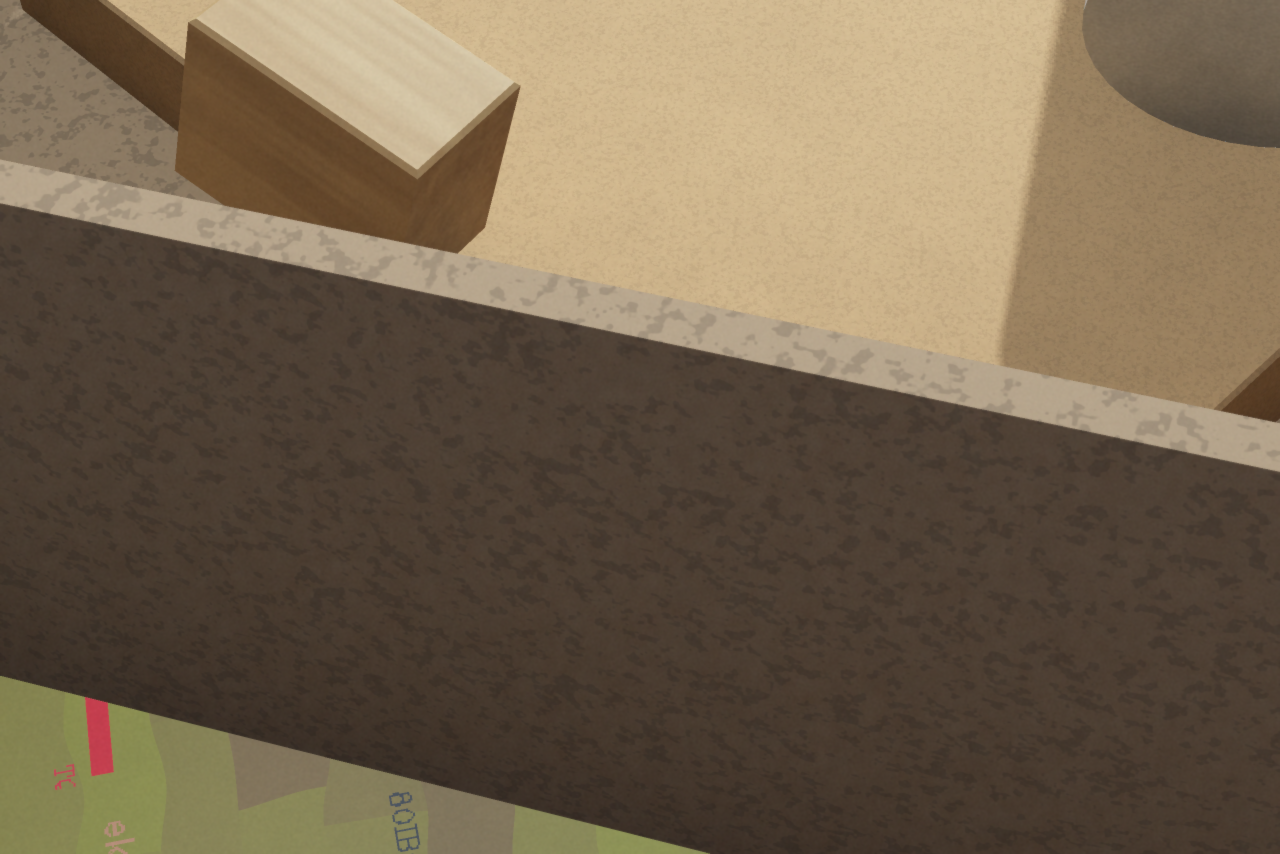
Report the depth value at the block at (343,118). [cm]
Relative to the camera, the block at (343,118) sits at a depth of 37.6 centimeters.
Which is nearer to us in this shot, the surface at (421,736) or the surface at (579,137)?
Between the surface at (421,736) and the surface at (579,137), the one more in the foreground is the surface at (421,736).
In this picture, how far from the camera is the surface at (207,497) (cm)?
The z-distance from the camera to the surface at (207,497) is 34.4 centimeters.
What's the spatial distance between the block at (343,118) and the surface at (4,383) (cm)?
The straight-line distance between the block at (343,118) and the surface at (4,383) is 7.0 centimeters.
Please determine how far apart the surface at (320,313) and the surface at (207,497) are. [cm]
A string stretched from the surface at (320,313) to the surface at (207,497) would measure 5.1 centimeters.
